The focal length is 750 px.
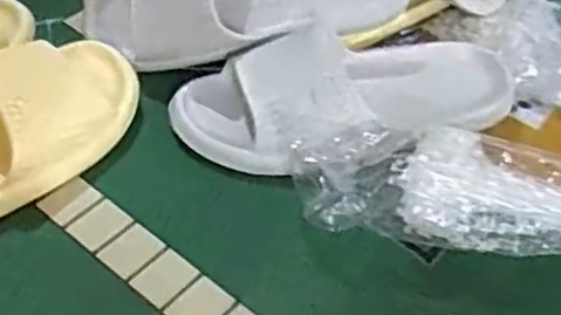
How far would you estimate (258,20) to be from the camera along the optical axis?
0.610 meters

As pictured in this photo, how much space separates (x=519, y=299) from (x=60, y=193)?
1.030 ft

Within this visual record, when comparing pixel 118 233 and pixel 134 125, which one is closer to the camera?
pixel 118 233

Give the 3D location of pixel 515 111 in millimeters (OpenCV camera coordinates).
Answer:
(192, -38, 642)

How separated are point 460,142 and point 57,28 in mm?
333

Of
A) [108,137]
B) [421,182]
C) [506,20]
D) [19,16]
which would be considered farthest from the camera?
[506,20]

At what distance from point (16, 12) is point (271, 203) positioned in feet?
0.873

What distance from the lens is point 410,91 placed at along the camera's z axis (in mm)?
609

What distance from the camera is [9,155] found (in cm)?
48.0

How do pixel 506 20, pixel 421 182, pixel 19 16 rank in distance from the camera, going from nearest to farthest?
pixel 421 182
pixel 19 16
pixel 506 20

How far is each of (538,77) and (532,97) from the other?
0.017 meters

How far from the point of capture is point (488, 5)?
0.662 meters

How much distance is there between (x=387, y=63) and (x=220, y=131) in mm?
147

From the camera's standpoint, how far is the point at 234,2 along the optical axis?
603 mm

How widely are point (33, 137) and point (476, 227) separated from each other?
294mm

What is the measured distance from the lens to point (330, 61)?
1.832 feet

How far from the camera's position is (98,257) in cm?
48.7

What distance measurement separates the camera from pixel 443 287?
0.502 metres

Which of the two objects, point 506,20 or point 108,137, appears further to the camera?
point 506,20

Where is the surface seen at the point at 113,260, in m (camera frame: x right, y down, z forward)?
(-0.110, 0.068, 0.485)

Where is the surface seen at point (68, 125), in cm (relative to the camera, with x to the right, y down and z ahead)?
(-14.8, -2.2, 51.2)

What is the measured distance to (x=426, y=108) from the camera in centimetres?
60.7
